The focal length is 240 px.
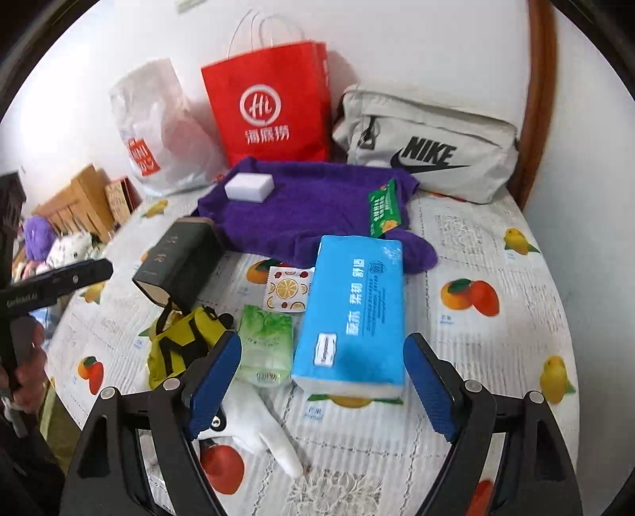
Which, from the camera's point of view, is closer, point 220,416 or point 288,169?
point 220,416

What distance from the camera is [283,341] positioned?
0.745 ft

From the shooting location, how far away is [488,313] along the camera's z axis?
240mm

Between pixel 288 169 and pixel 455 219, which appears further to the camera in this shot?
pixel 288 169

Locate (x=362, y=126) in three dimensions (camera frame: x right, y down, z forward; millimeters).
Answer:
(72, -258, 382)

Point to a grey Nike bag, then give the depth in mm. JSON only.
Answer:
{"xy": [429, 147], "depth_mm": 347}

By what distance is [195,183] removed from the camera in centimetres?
47.8

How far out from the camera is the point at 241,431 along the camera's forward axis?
0.172 meters

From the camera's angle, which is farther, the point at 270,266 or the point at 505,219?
the point at 505,219

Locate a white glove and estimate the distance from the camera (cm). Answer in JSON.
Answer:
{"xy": [262, 429], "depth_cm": 17.5}

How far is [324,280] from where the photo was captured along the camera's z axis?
0.742 feet

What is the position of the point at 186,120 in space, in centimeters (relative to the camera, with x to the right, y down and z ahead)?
(-29.5, -32.3, 39.7)

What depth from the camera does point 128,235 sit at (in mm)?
421

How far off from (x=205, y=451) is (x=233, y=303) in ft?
0.593

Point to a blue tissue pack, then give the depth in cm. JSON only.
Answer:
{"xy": [353, 314], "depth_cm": 19.7}

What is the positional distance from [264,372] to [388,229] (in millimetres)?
222

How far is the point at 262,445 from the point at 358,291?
0.531 ft

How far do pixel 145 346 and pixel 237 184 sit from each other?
0.314 metres

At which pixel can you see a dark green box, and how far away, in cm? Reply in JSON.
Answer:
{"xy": [183, 258], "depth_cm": 26.3}

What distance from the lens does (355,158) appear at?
1.370 ft

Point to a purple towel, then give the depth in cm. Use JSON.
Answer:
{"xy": [310, 206], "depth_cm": 38.8}

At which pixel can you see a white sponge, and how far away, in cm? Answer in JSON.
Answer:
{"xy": [249, 187], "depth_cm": 40.2}

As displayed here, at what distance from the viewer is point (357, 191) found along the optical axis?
413mm
